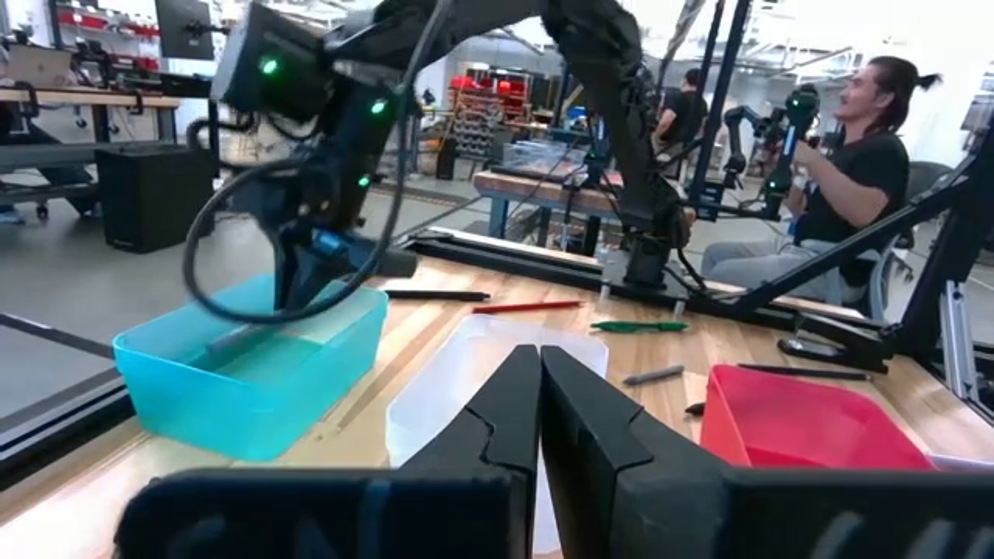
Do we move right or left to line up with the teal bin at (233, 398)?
Left.
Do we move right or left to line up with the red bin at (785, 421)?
Right.
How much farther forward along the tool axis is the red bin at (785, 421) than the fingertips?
0.266 meters.
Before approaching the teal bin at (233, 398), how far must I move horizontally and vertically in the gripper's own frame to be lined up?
Left: 0.181 meters, down: 0.122 meters.
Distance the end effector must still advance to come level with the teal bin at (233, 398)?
0.178 meters.
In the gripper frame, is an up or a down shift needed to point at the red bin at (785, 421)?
Down.
